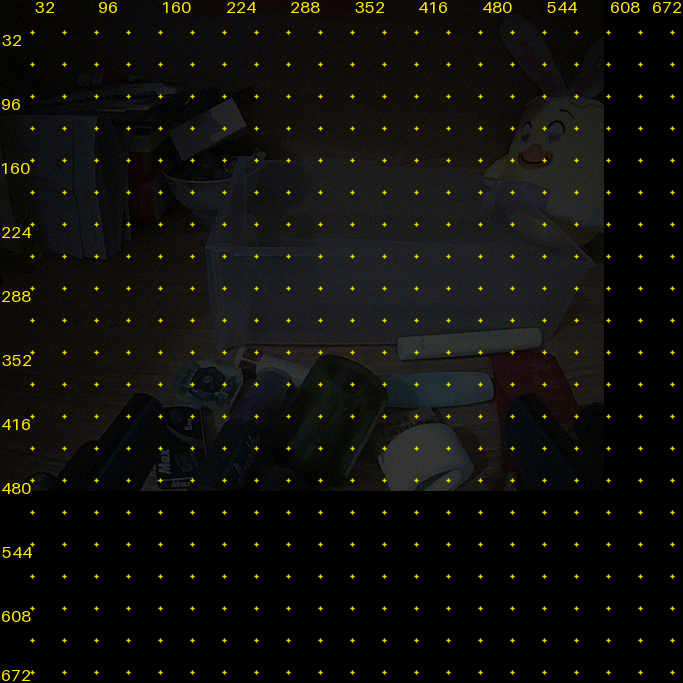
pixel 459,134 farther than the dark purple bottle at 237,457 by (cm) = 31
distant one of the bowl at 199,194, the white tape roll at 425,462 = bowl
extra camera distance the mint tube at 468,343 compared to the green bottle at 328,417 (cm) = 8
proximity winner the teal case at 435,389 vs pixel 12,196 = teal case at 435,389
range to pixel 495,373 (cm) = 23
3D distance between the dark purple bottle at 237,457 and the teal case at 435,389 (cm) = 12
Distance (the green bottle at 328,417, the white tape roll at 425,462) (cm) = 5
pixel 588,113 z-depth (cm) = 34
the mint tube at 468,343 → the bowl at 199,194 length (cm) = 27
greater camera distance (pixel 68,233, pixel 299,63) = pixel 299,63
